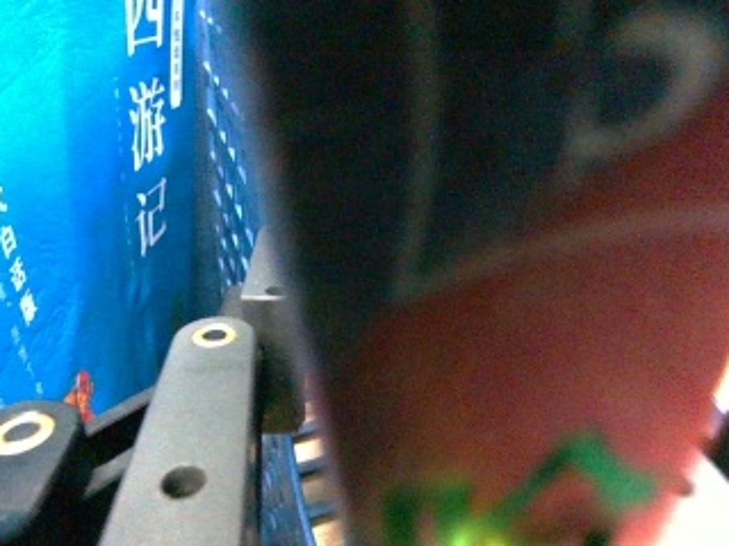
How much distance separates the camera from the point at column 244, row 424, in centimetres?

about 5.9cm

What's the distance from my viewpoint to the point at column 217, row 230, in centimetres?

about 20.3cm

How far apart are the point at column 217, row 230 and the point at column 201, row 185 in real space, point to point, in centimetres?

about 2.0cm

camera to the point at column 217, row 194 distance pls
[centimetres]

about 19.1cm

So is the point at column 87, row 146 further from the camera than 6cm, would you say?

yes

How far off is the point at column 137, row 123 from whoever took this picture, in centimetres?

about 14.3cm

